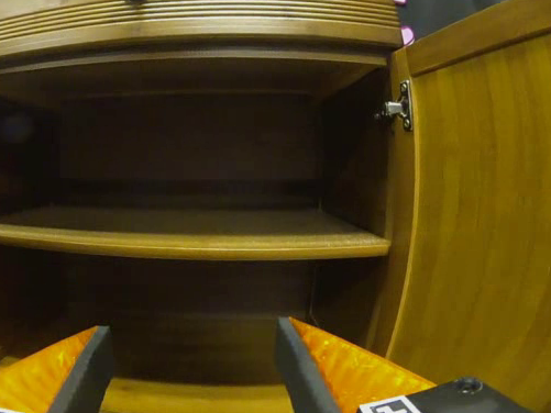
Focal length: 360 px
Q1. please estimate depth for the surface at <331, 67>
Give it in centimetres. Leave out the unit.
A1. 38.5

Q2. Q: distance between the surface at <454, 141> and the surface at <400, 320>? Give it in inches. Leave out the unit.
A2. 8.7

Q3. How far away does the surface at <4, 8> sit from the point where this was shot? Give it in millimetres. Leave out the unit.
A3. 245

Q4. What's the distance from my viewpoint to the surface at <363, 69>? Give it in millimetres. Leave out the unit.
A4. 394

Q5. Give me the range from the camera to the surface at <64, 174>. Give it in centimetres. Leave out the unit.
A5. 66.0

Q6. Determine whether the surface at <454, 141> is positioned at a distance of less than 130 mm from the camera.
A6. no

